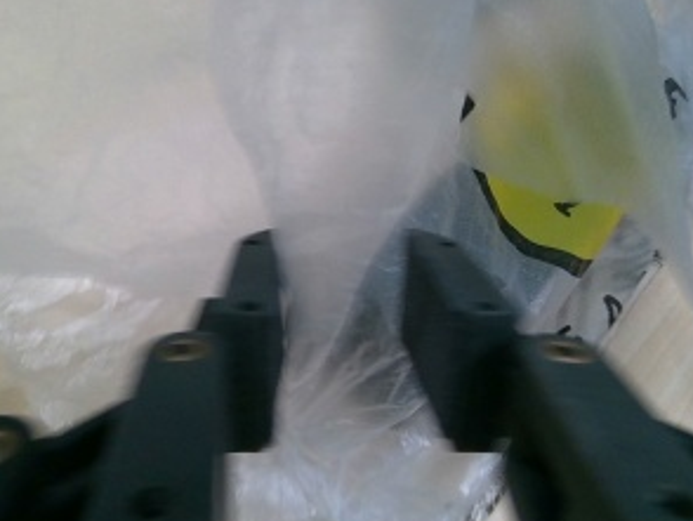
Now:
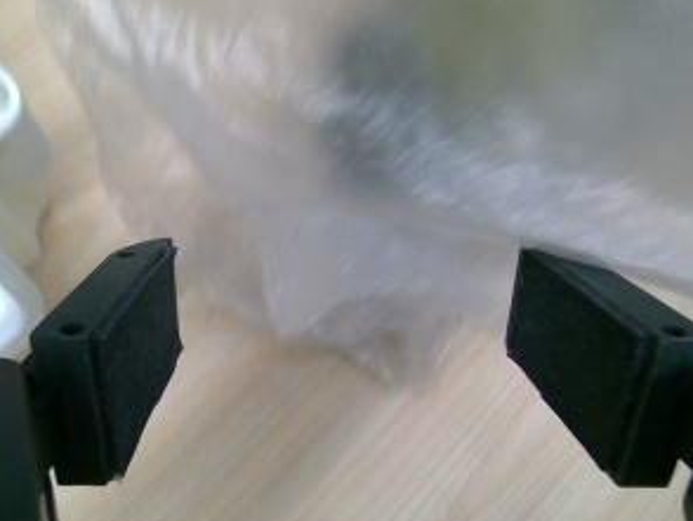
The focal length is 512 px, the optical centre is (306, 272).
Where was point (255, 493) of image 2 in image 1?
out of view
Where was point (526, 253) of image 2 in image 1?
on the gripper
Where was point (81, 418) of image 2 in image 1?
on the gripper
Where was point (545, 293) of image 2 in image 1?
on the gripper
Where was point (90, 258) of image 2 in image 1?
hidden
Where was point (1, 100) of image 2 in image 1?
out of view
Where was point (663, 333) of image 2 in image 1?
on the gripper
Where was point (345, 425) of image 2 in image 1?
out of view
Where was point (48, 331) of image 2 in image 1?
on the gripper
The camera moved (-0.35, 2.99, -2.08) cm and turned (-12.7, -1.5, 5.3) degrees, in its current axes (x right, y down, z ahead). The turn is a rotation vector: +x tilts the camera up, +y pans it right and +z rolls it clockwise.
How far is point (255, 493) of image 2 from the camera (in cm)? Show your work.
Same point in image 1: out of view, so can't triangulate
Depth: about 17.2 cm
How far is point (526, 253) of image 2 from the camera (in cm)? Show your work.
Same point in image 1: it moves with the camera, so can't triangulate
Depth: about 9.8 cm
